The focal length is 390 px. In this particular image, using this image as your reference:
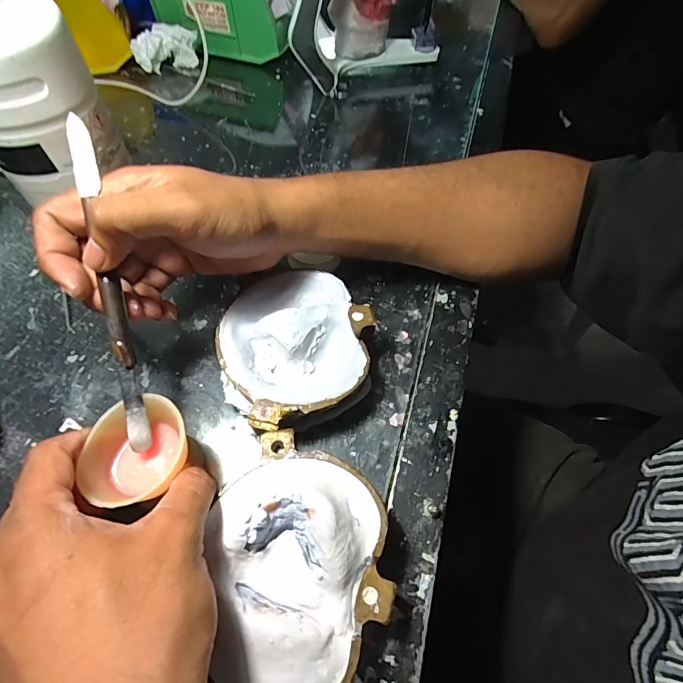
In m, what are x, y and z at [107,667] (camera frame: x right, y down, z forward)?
(-0.069, 0.096, 0.115)

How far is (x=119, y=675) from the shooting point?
115 millimetres

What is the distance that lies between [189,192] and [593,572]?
1.097 ft

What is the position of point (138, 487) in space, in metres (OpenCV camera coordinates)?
(-0.107, 0.077, 0.206)

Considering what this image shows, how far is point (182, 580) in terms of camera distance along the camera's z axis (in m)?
0.141

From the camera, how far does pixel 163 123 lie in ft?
1.410

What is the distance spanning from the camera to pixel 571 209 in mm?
269

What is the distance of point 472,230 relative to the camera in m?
0.264

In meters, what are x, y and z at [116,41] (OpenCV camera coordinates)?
(-0.261, -0.349, 0.454)

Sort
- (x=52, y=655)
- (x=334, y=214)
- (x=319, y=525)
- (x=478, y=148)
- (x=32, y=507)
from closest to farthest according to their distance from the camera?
1. (x=52, y=655)
2. (x=32, y=507)
3. (x=319, y=525)
4. (x=334, y=214)
5. (x=478, y=148)

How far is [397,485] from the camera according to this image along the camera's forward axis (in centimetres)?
23.3

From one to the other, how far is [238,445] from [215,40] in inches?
20.40

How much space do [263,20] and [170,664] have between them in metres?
0.581

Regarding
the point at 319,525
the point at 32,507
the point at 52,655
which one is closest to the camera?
the point at 52,655

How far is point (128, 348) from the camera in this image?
204 mm

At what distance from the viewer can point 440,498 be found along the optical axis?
228 mm

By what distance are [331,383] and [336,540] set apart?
0.086 meters

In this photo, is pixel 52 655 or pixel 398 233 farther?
pixel 398 233

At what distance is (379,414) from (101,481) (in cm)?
15.8

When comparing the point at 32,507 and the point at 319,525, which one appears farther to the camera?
the point at 319,525

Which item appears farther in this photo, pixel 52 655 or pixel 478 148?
pixel 478 148

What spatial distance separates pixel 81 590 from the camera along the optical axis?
12.8 cm

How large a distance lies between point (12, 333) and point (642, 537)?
0.426m
